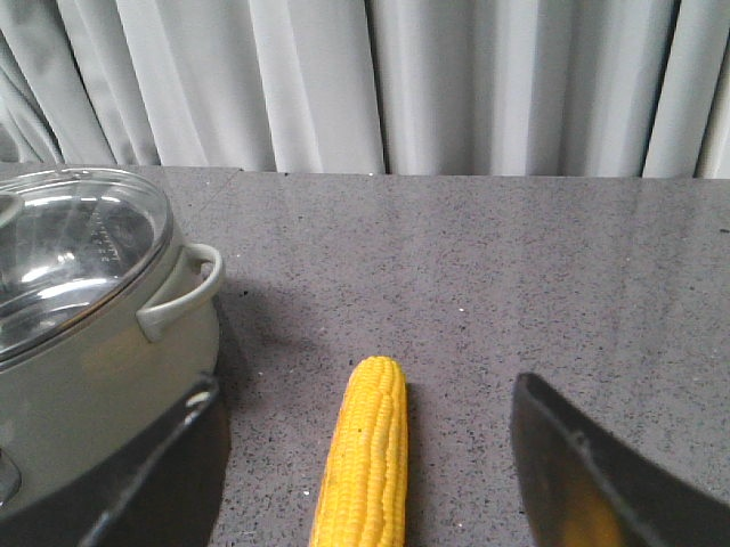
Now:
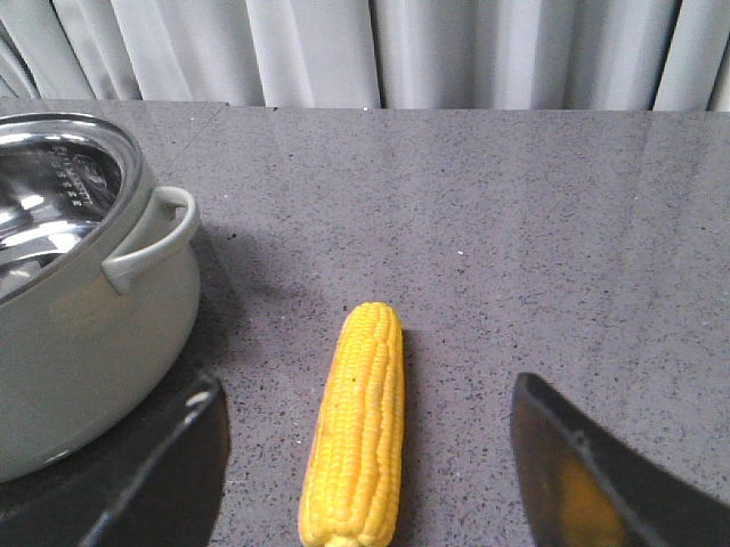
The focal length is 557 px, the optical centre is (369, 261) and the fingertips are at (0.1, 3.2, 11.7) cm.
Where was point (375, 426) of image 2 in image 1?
[380, 475]
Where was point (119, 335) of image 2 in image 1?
[146, 382]
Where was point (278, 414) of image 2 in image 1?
[286, 465]
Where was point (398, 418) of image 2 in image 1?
[402, 469]
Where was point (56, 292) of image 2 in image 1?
[93, 337]
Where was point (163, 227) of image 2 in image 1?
[190, 281]
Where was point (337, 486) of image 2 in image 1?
[343, 532]
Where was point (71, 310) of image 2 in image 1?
[105, 355]
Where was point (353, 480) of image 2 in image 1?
[358, 527]
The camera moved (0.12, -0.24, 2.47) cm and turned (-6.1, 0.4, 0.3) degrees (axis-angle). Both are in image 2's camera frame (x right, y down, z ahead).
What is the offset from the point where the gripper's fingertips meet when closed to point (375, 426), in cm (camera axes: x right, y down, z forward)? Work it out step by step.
In image 1: (380, 475)
Lens distortion: small
Without the rotation = (380, 475) rotated by (6.1, -0.4, -0.3) degrees = (377, 409)
Disparity in y = 409 - 426 = -17 px
Pixels from centre = 409 - 261 = 148 px
Depth = (focal length × move down - pixels from centre × move ahead) / disparity = (557 × (-0.24) - 148 × 2.47) / (-17) = (-133.68 - 365.56) / (-17) = -499.24 / (-17) = 29.4 cm
Right of the camera = (x - centre x) × depth / focal length = (375 - 369) × 29.4 / 557 = 0.3 cm
Down from the camera = (y - centre y) × depth / focal length = (426 - 261) × 29.4 / 557 = 8.7 cm
Offset = (right, down, depth) - fingertips = (0.3, 8.7, 29.4) - (0.1, 3.2, 11.7) = (0.2, 5.5, 17.7) cm
Would the fingertips close on that exact spot? no
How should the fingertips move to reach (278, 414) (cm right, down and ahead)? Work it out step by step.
In image 1: (286, 465)
Lens distortion: small
Without the rotation = (286, 465) rotated by (6.1, -0.4, -0.3) degrees = (286, 401)
Disparity in y = 401 - 414 = -13 px
Pixels from centre = 401 - 261 = 140 px
Depth = (focal length × move down - pixels from centre × move ahead) / disparity = (557 × (-0.24) - 140 × 2.47) / (-13) = (-133.68 - 345.8) / (-13) = -479.48 / (-13) = 36.9 cm
Right of the camera = (x - centre x) × depth / focal length = (278 - 369) × 36.9 / 557 = -6.0 cm
Down from the camera = (y - centre y) × depth / focal length = (414 - 261) × 36.9 / 557 = 10.1 cm
Offset = (right, down, depth) - fingertips = (-6.0, 10.1, 36.9) - (0.1, 3.2, 11.7) = (-6.1, 6.9, 25.2) cm
Would the fingertips close on that exact spot? no
